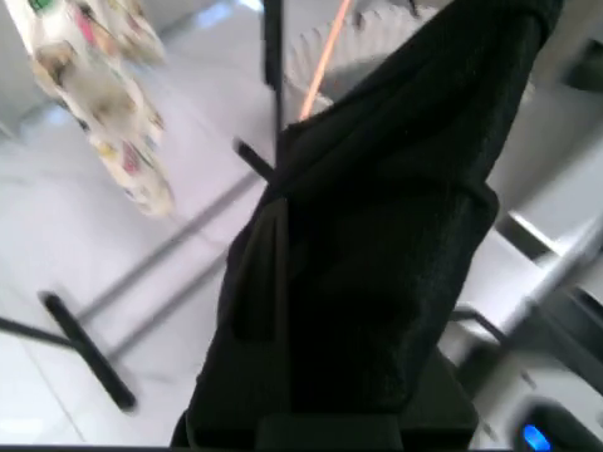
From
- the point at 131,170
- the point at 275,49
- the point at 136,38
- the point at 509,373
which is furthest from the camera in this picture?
the point at 275,49

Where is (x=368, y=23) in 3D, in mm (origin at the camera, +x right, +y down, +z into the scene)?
(155, -469, 953)

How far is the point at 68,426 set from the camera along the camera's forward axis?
0.95m

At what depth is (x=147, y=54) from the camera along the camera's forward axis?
2.068ft

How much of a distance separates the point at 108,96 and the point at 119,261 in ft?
2.56

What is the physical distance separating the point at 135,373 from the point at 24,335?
0.33 metres

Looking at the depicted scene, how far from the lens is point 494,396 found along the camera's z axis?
15.29 inches

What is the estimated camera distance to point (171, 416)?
980 millimetres

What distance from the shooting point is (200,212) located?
121.1cm

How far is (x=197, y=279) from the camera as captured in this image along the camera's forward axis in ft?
3.69

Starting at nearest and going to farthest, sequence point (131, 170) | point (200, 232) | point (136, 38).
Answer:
point (131, 170)
point (136, 38)
point (200, 232)

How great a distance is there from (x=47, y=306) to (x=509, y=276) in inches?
50.14

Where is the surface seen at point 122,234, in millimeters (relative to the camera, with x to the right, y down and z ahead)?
(-526, 25, 1167)

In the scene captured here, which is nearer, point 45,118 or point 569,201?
point 569,201

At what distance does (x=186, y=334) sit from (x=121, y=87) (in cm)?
73.2

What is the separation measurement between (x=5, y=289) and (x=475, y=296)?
1310mm

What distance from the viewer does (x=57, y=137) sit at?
4.187 feet

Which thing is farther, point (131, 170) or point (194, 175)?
point (194, 175)

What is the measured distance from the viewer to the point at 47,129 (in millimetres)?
1286

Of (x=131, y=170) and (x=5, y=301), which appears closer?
(x=131, y=170)

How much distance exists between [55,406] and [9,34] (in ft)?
3.32

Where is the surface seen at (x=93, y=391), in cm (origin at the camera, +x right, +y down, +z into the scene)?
(-52.4, 41.8, 98.6)

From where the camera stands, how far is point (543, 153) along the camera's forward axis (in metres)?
1.36
